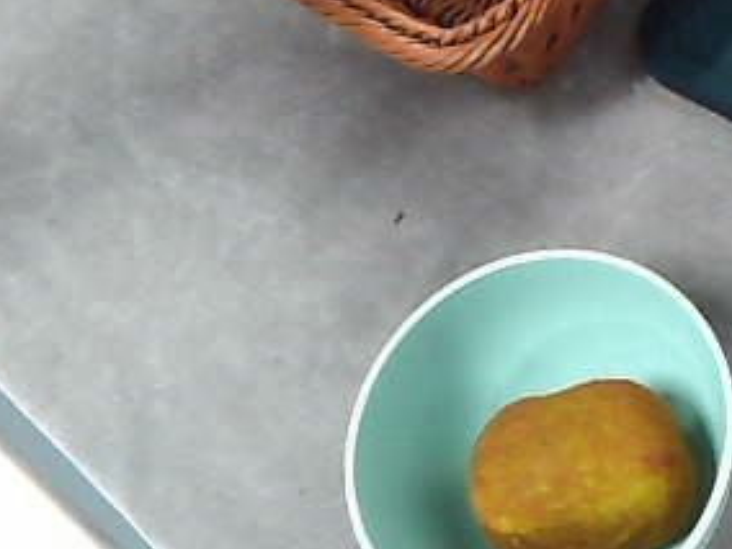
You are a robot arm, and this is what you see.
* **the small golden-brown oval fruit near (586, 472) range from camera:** 32.7 cm
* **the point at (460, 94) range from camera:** 46.9 cm
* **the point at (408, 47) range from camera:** 40.7 cm
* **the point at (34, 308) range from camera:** 52.0 cm
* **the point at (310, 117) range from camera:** 50.0 cm
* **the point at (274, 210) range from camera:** 48.6 cm
